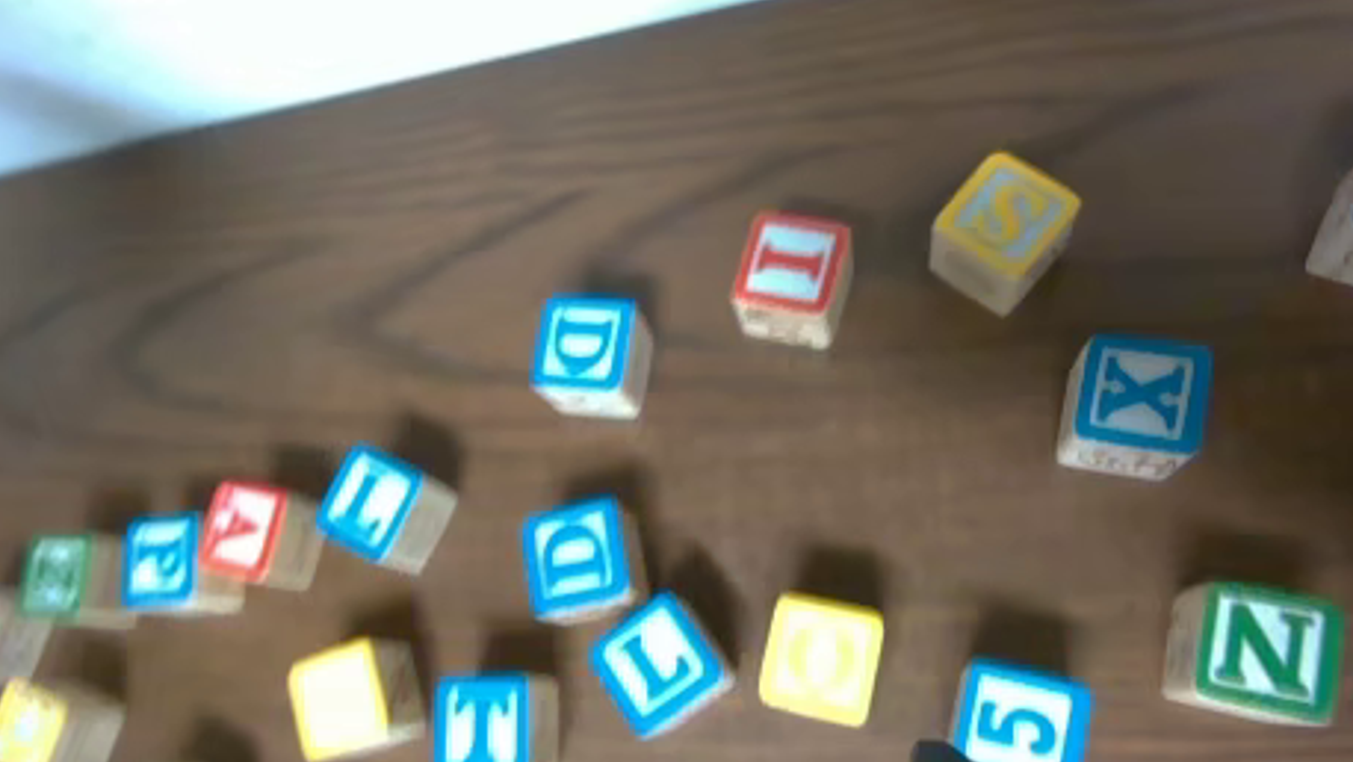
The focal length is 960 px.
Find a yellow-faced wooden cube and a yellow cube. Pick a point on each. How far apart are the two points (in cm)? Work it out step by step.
Yellow-faced wooden cube: at (1002, 228), depth ≈ 27.6 cm
Yellow cube: at (825, 633), depth ≈ 26.7 cm
Offset in the image plane ≈ 12.8 cm
Depth offset = 27.6 - 26.7 = 0.9 cm
Total distance = sqrt(offset in the image plane^2 + depth offset^2) = sqrt(12.8^2 + 0.9^2) = 12.8 cm
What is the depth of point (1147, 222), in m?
0.294
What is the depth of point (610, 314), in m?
0.307
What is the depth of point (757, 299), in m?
0.293
